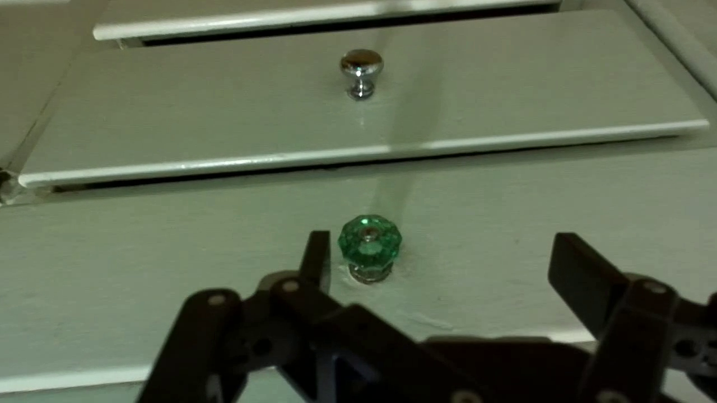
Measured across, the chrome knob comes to 1.0 in.
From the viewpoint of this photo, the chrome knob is 10.9 in away.
